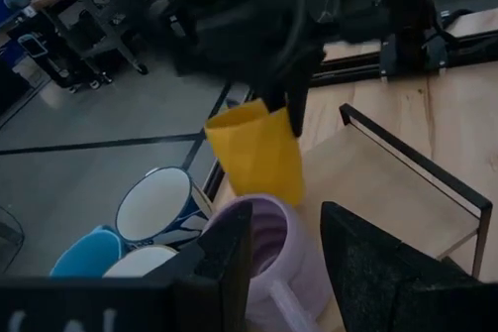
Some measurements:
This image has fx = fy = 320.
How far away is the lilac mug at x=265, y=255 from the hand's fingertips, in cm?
18.9 centimeters
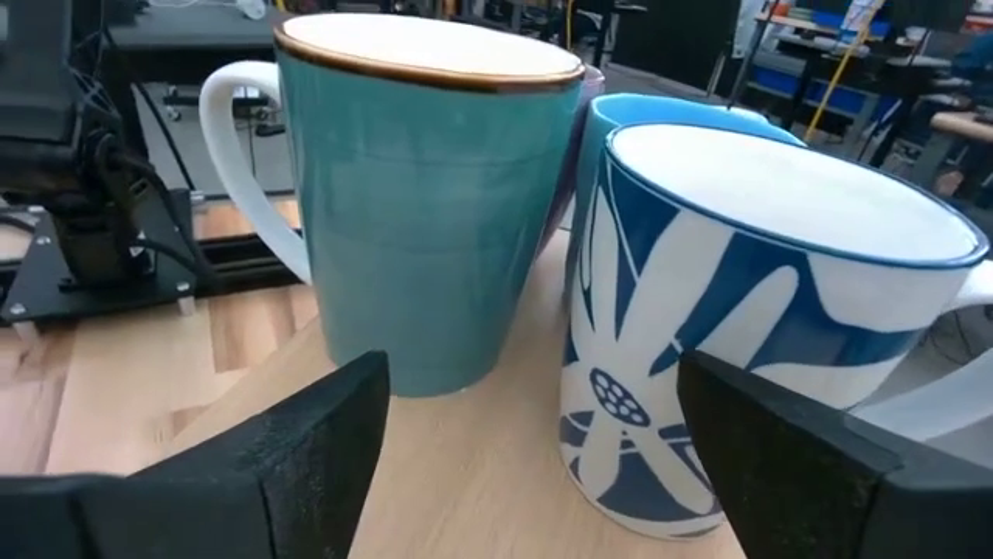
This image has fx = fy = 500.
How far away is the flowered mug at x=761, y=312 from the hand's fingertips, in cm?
4.6 centimeters
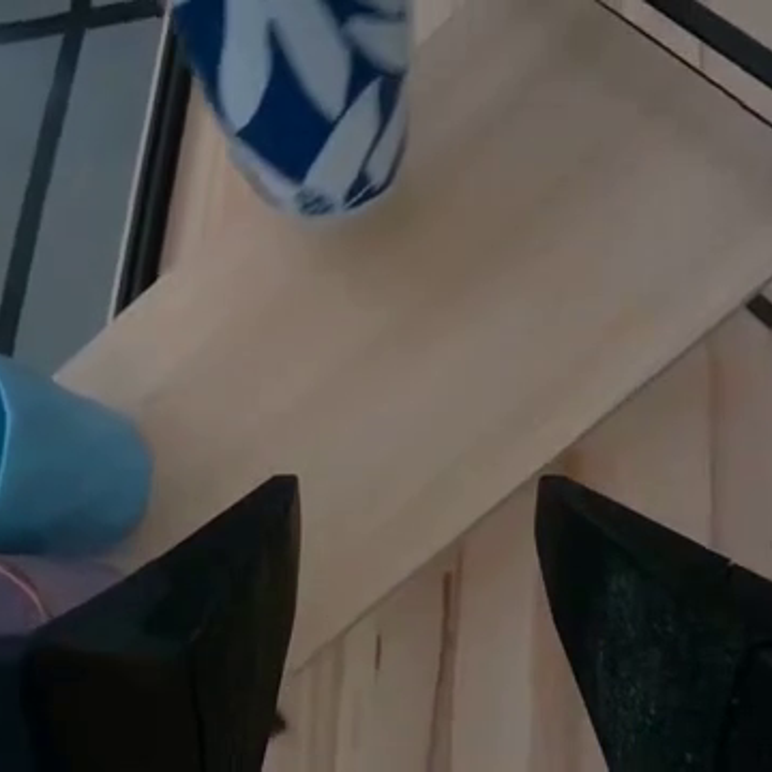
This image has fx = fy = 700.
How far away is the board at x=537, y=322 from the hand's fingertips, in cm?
19.6 centimeters
